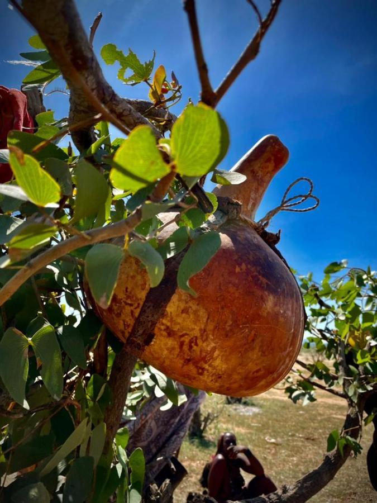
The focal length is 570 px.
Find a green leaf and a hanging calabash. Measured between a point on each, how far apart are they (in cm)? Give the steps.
Green leaf: pixel (49, 359), depth ≈ 58.1 cm
Hanging calabash: pixel (225, 300), depth ≈ 62.1 cm
Offset in the image plane ≈ 19.0 cm
Depth offset = 62.1 − 58.1 = 4.0 cm
Total distance = √(offset in the image plane² + depth offset²) = √(19.0² + 4.0²) = 19.4 cm
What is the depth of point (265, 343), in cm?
64.3
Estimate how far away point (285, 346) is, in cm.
66.5
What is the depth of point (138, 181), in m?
0.403
